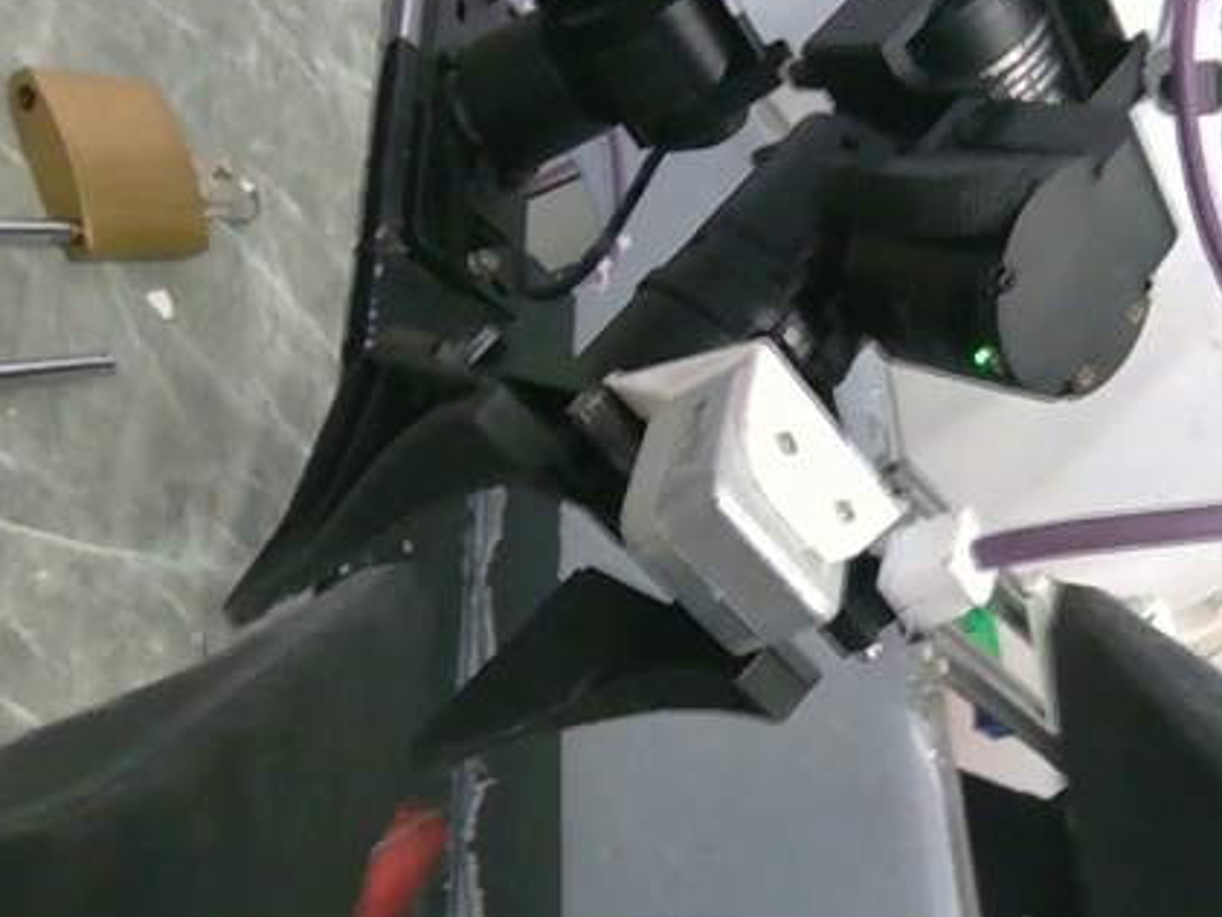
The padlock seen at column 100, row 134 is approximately 4.7 cm in width.
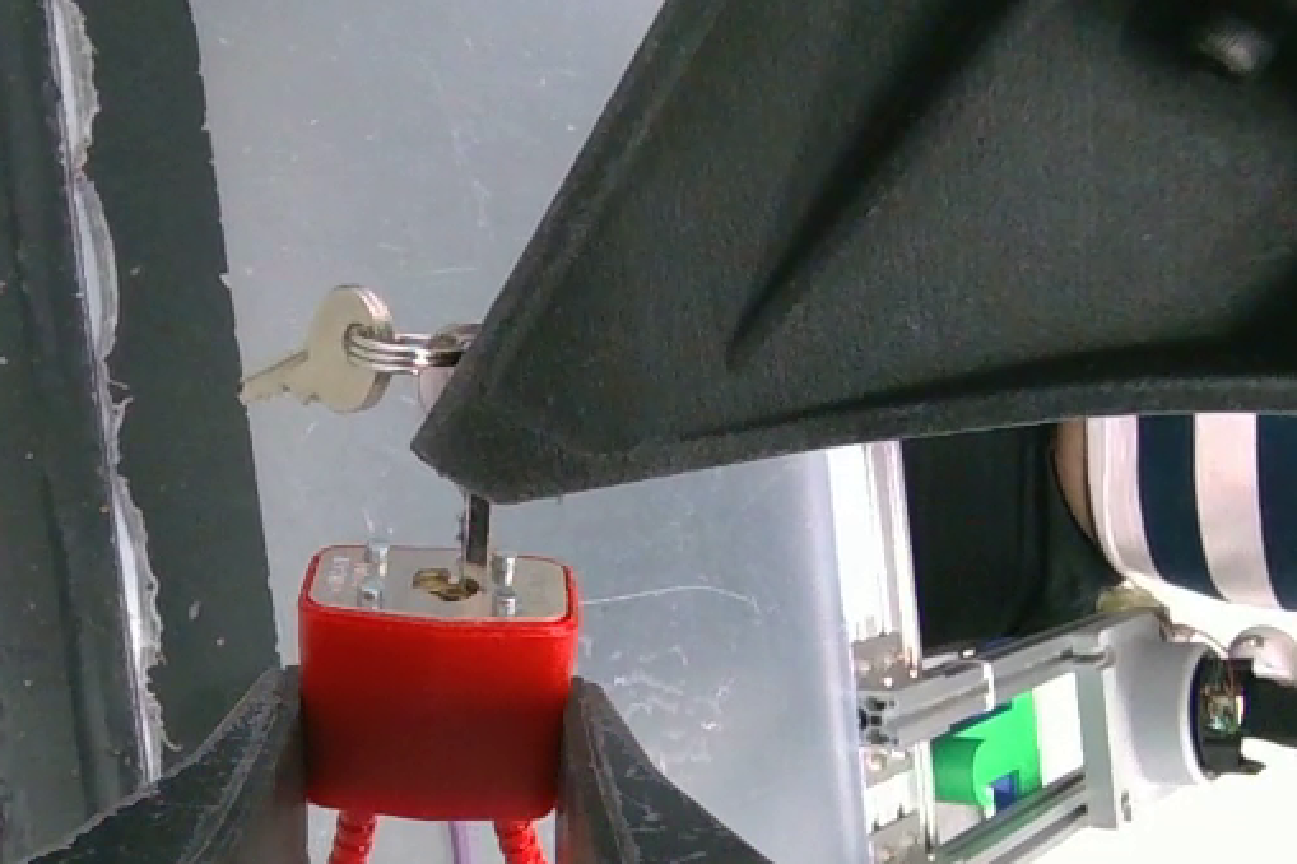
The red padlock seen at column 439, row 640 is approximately 3.2 cm in width.
